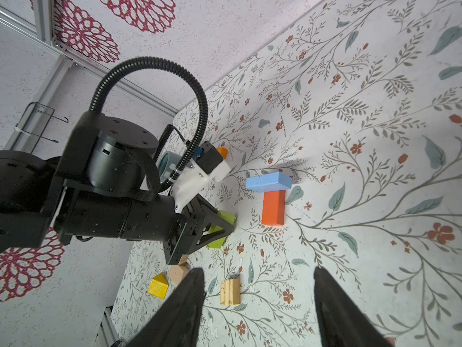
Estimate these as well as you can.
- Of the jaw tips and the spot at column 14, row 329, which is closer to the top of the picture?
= The jaw tips.
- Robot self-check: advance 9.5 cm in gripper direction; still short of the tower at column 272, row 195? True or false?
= True.
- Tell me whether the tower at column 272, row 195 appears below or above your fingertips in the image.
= Above.
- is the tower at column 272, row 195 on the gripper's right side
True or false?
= True.
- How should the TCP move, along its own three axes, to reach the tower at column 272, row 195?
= Right: 2.2 cm, down: 6.9 cm, forward: 16.9 cm.
